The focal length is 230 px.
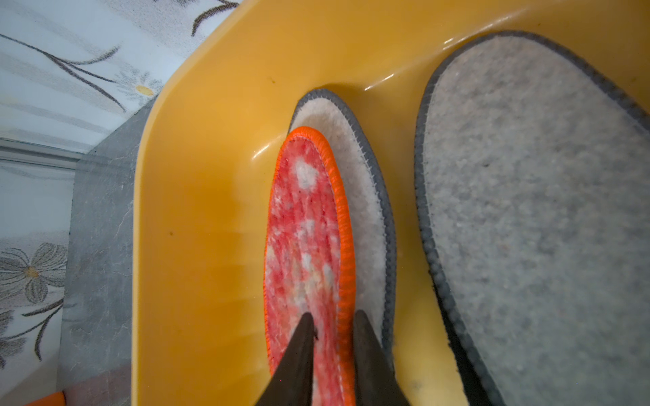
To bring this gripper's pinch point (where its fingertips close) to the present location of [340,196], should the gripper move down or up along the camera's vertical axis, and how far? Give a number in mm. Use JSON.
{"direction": "up", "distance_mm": 51}

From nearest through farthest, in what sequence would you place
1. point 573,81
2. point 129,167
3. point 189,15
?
1. point 573,81
2. point 189,15
3. point 129,167

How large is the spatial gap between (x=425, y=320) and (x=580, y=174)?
0.261ft

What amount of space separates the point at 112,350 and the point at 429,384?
390mm

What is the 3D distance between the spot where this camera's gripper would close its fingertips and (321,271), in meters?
0.022

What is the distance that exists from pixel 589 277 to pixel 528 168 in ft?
0.123

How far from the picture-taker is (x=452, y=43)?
11.2 centimetres

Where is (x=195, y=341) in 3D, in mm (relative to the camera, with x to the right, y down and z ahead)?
(-77, 77, 132)

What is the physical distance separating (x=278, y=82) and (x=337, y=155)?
5.4cm

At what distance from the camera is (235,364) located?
0.144 meters

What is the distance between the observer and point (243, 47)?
106 millimetres

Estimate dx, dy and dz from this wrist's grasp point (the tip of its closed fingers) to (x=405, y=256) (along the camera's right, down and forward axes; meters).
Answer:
(0.038, -0.023, 0.020)

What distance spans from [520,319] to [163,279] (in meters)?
0.167

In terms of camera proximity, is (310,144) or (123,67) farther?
(123,67)

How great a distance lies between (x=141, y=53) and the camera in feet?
0.910

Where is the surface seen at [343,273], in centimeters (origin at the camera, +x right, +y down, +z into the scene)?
(0.6, 3.0, 9.6)

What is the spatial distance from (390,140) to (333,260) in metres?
0.068

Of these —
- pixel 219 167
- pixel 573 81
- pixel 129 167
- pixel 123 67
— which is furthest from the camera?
pixel 129 167

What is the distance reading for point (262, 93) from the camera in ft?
0.440

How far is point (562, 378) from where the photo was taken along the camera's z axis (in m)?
0.073

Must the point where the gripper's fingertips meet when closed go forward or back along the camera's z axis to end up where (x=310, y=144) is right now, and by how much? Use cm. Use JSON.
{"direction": "forward", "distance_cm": 2.6}

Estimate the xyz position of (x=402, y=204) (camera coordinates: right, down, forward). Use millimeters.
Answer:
(38, 3, 119)

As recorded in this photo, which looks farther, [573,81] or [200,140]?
[200,140]

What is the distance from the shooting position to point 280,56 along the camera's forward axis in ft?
0.376

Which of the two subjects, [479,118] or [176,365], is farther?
[176,365]

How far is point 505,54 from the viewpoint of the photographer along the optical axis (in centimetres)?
9.5

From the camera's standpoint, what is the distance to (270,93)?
0.444ft
